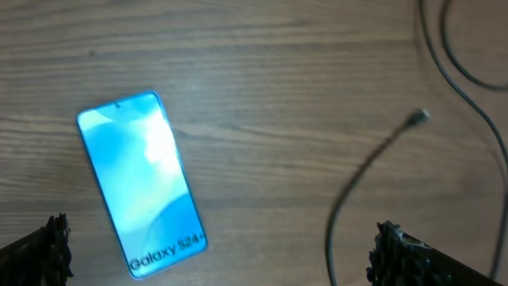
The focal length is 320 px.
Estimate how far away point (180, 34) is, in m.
0.317
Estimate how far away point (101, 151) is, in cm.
28.3
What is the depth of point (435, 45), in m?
0.410
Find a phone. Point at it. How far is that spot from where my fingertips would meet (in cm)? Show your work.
Where the fingertips would meet: pixel (221, 242), depth ≈ 9.5 cm
Phone: pixel (126, 129), depth ≈ 29.0 cm
Forward = object depth − fingertip depth = 29.0 − 9.5 = 19.5 cm
Right of the fingertips ≈ -8.8 cm
Down from the fingertips ≈ -3.3 cm
Total distance = √(forward² + right² + down²) = √(19.5² + (-8.8)² + (-3.3)²) = 21.6 cm
